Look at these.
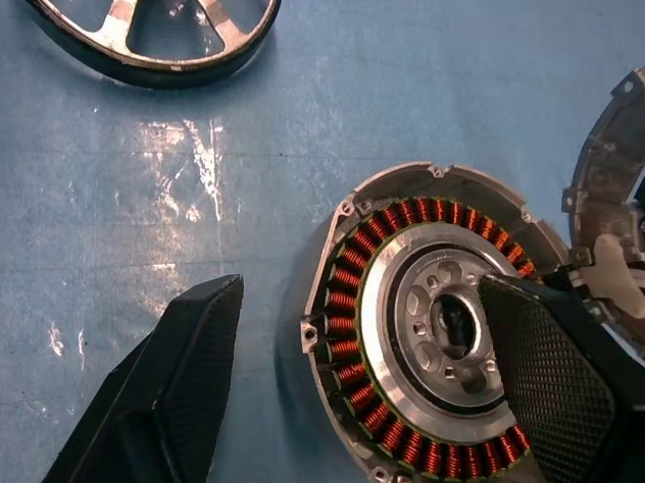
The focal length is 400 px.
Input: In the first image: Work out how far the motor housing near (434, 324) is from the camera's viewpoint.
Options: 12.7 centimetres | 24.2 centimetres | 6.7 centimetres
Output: 12.7 centimetres
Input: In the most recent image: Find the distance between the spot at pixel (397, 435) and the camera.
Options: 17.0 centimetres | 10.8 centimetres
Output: 10.8 centimetres
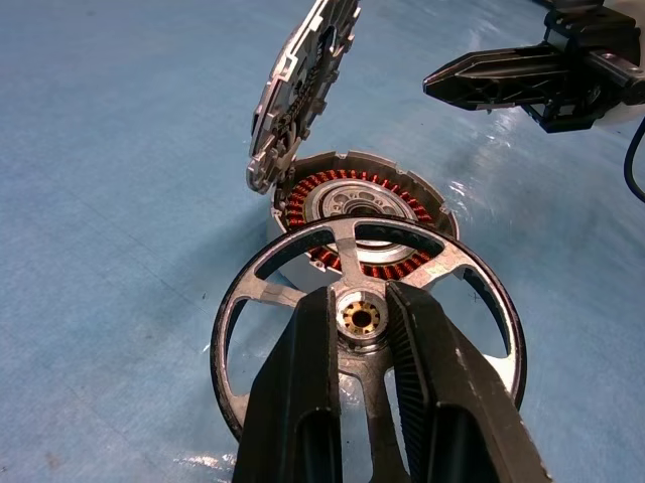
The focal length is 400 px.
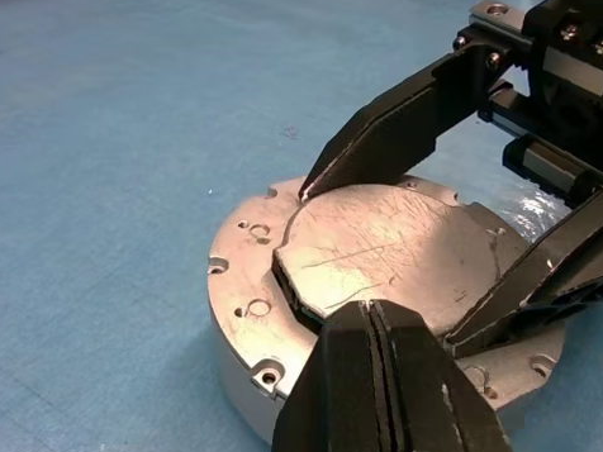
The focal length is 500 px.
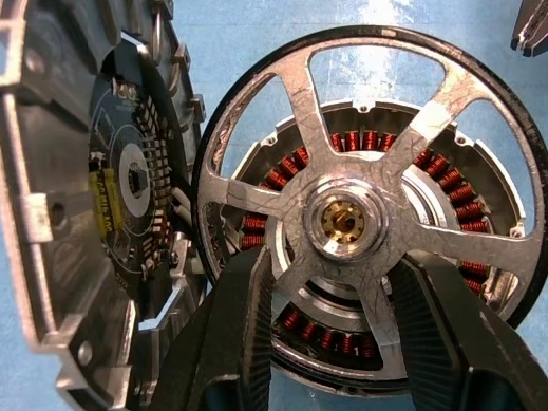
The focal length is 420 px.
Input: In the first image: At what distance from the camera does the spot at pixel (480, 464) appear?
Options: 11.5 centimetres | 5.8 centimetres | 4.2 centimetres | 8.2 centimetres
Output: 11.5 centimetres
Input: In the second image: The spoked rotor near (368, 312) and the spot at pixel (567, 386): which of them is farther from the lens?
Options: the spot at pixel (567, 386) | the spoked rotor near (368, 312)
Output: the spot at pixel (567, 386)
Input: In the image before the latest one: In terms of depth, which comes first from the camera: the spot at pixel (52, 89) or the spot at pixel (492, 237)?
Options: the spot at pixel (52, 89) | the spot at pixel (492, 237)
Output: the spot at pixel (492, 237)
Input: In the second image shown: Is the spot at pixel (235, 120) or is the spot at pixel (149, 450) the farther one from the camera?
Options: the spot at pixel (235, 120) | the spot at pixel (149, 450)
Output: the spot at pixel (235, 120)
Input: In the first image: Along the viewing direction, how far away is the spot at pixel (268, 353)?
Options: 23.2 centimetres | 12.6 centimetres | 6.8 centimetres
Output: 12.6 centimetres
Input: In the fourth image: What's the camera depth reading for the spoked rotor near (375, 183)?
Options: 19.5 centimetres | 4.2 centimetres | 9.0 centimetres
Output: 9.0 centimetres
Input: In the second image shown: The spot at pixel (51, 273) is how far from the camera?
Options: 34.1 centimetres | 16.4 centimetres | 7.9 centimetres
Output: 16.4 centimetres
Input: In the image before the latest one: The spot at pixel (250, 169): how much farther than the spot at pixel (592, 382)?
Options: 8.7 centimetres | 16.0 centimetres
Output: 8.7 centimetres
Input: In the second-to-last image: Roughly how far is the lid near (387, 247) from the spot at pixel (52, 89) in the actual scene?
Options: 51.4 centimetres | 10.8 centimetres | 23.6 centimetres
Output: 23.6 centimetres
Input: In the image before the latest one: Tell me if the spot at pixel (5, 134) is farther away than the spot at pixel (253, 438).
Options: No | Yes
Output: Yes
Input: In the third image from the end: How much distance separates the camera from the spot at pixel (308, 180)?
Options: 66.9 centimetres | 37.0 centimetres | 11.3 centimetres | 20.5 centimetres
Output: 20.5 centimetres
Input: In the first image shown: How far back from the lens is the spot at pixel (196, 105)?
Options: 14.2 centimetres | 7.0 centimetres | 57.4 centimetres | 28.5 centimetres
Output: 14.2 centimetres
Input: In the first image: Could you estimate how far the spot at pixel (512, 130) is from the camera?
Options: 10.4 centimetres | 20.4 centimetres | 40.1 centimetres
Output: 20.4 centimetres
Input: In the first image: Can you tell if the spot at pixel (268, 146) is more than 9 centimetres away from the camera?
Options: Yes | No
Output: Yes
